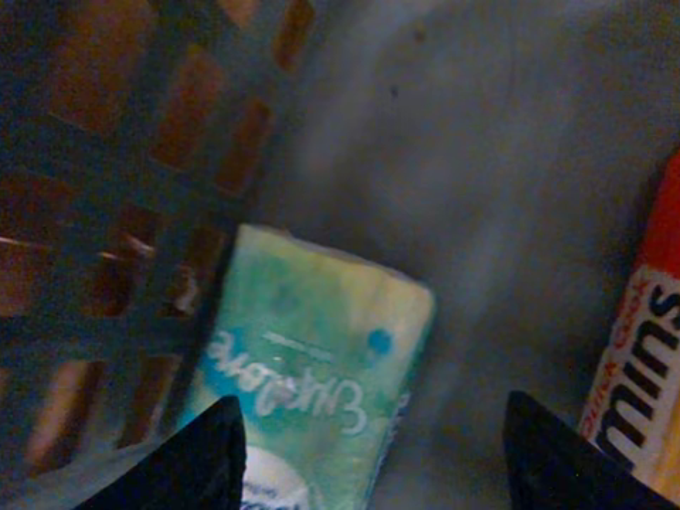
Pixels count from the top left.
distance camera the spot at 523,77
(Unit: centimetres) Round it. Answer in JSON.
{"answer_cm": 12}
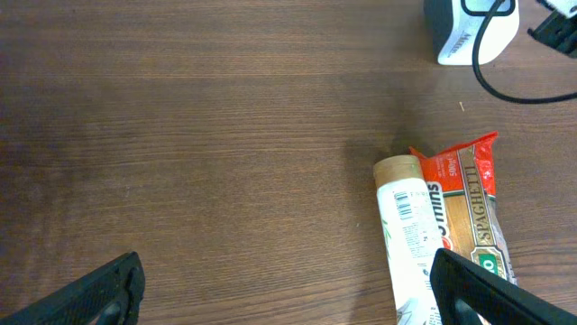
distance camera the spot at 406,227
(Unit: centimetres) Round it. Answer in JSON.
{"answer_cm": 28}
